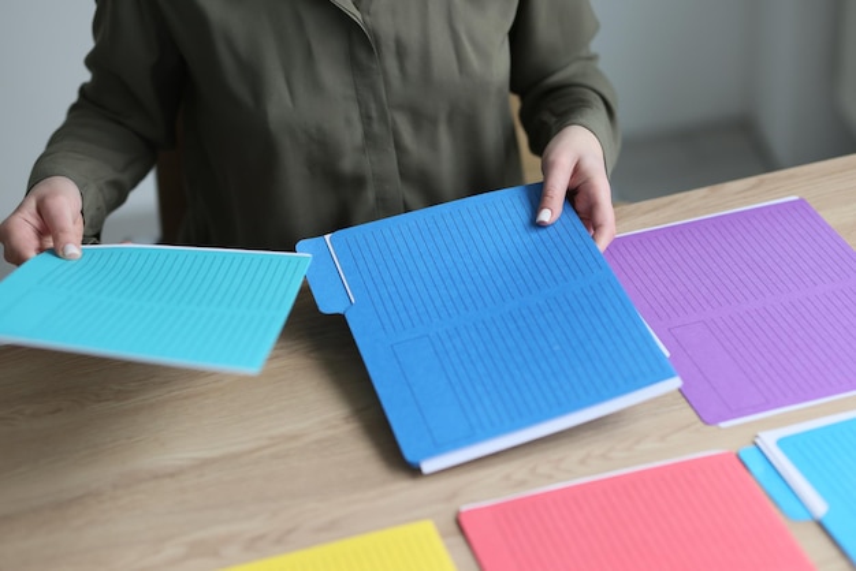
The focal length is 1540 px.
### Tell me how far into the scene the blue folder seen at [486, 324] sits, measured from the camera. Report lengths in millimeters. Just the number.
1217

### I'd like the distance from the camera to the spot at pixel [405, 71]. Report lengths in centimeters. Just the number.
142.8

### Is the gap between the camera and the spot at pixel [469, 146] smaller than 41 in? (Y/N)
N.

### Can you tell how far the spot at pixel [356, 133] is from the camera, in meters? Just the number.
1.444

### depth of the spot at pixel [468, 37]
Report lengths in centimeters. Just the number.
143.5

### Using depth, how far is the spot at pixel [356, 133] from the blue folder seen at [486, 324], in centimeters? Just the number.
30.7

